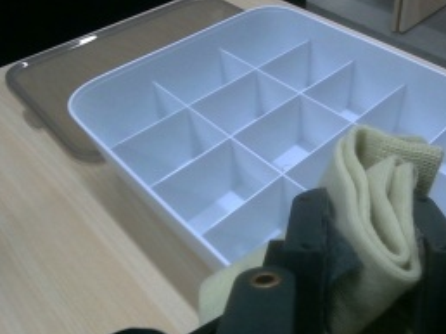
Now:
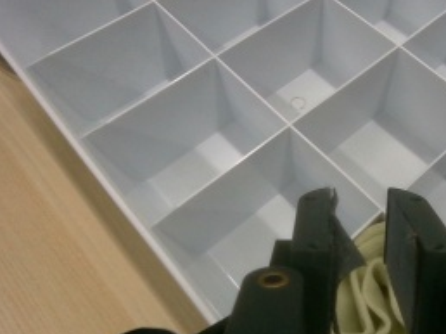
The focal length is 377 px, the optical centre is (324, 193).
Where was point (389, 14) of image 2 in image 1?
[350, 105]
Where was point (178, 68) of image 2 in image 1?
[200, 150]
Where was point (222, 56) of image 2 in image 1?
[235, 136]
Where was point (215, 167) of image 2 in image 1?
[227, 209]
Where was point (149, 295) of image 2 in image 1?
[183, 305]
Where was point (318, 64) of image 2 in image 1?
[301, 141]
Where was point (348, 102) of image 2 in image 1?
[321, 161]
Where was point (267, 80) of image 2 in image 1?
[265, 152]
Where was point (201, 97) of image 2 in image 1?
[220, 165]
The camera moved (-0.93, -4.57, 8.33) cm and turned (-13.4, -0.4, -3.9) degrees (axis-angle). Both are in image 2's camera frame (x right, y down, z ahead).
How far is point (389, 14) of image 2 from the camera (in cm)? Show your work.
Same point in image 1: (350, 105)
Lens distortion: small
Corrected for the turn = (350, 105) rotated by (13.4, 0.4, 3.9) degrees = (365, 7)
Disparity in x = 365 - 389 = -24 px
Pixels from centre = 365 - 324 = 41 px
Depth = (focal length · move right - pixels from centre · move ahead) / disparity = (377 · (-0.93) - 41 · 8.33) / (-24) = (-350.61 - 341.53) / (-24) = -692.14 / (-24) = 28.8 cm
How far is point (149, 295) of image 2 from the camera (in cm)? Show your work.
Same point in image 1: (183, 305)
Lens distortion: small
Corrected for the turn = (183, 305) rotated by (13.4, 0.4, 3.9) degrees = (187, 204)
Disparity in y = 204 - 295 = -91 px
Pixels from centre = 204 - 193 = 11 px
Depth = (focal length · move down - pixels from centre · move ahead) / disparity = (377 · (-4.57) - 11 · 8.33) / (-91) = (-1722.89 - 91.63) / (-91) = -1814.52 / (-91) = 19.9 cm
